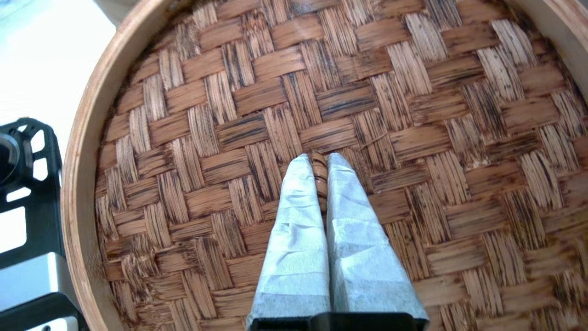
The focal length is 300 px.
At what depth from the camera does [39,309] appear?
350mm
